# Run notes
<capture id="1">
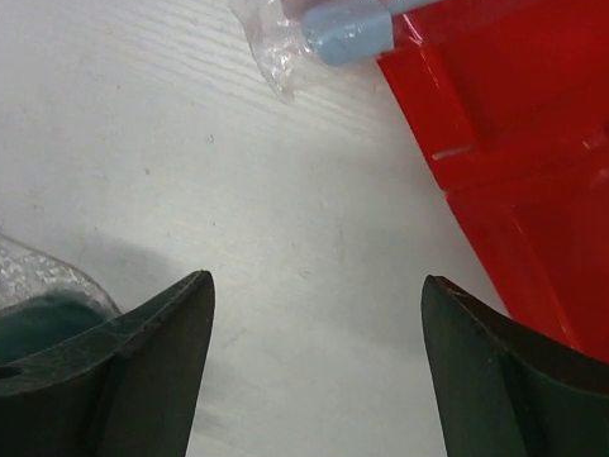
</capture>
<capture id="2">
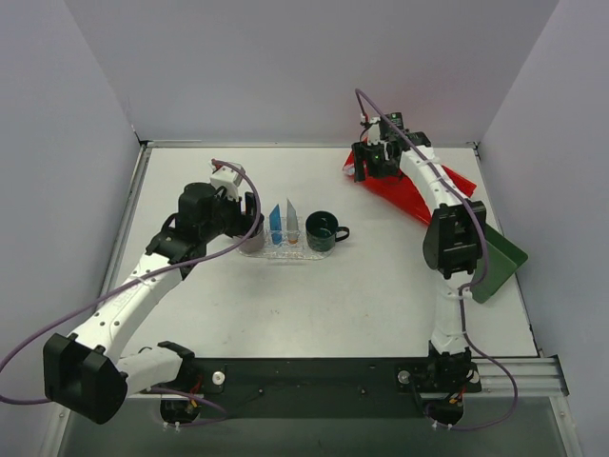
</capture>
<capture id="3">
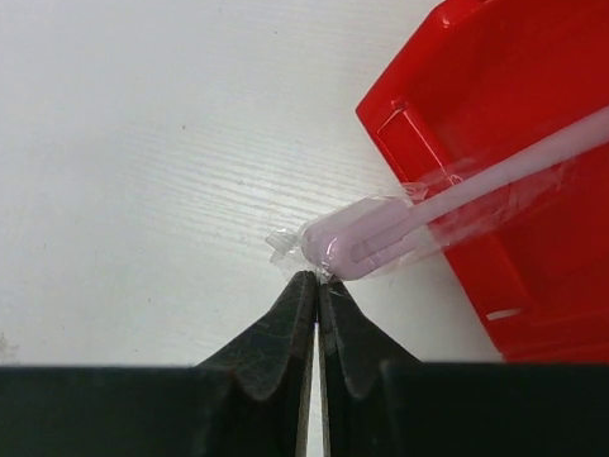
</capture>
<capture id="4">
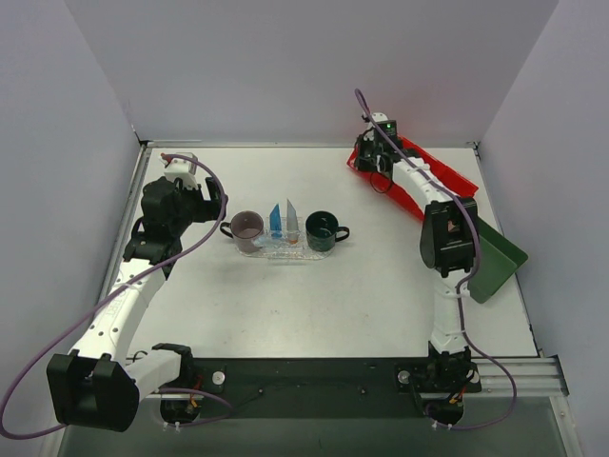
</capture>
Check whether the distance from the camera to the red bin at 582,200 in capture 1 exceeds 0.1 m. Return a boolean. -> True
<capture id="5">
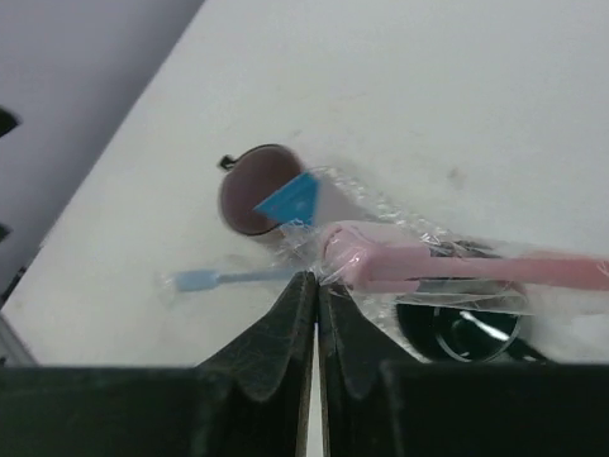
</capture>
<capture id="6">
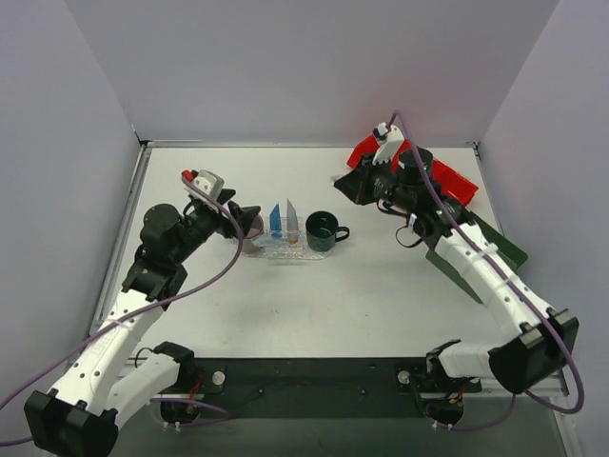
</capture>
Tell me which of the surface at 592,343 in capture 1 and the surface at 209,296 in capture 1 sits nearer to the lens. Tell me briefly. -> Should be the surface at 209,296 in capture 1.
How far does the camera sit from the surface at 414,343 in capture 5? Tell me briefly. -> Somewhere near 0.357 m.
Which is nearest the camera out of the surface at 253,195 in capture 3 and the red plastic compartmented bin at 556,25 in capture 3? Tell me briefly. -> The red plastic compartmented bin at 556,25 in capture 3 is in front.
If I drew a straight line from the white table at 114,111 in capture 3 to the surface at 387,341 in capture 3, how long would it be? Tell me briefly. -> I'd say 0.234 m.
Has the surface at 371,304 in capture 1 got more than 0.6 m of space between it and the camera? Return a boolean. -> False
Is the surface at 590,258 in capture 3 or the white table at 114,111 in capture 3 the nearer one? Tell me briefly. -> The surface at 590,258 in capture 3, by the look of it.
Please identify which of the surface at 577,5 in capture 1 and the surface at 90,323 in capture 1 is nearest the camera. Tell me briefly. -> That would be the surface at 577,5 in capture 1.
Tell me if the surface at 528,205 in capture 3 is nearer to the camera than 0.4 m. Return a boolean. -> True
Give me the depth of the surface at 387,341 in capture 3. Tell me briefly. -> Roughly 0.092 m from the viewpoint.
